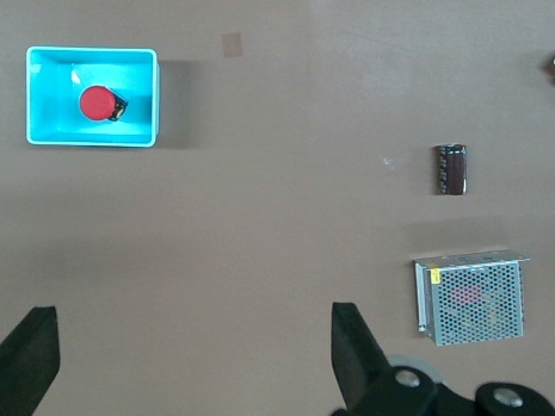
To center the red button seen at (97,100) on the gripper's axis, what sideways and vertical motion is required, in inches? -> 5.2 left and 3.0 up
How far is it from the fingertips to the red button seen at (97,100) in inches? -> 14.9
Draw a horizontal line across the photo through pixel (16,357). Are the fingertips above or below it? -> above
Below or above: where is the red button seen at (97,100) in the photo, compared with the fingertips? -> above
